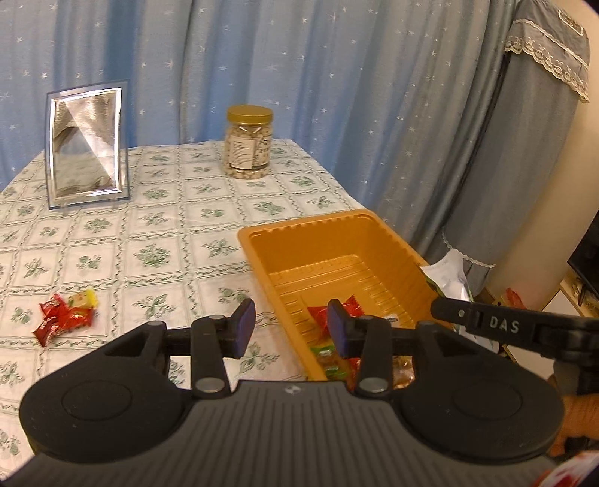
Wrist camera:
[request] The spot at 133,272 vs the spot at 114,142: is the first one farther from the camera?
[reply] nope
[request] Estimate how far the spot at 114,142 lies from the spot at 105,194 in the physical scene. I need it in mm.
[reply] 94
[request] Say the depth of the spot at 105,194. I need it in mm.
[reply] 412
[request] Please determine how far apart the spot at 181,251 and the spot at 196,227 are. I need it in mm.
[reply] 56
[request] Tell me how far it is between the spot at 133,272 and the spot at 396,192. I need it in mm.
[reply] 1215
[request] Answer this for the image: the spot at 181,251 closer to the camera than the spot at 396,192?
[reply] yep
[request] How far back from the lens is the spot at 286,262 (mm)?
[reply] 378
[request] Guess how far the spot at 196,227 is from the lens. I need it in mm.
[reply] 419
